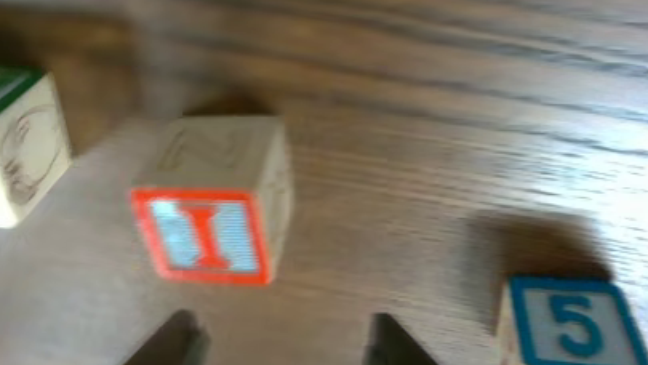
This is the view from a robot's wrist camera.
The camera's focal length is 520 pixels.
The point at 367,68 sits 12.1 cm from the camera.
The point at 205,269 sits 12.5 cm from the camera.
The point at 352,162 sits 13.9 cm from the camera.
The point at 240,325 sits 19.0 cm from the camera.
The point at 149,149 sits 14.4 cm from the camera.
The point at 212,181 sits 11.3 cm from the camera.
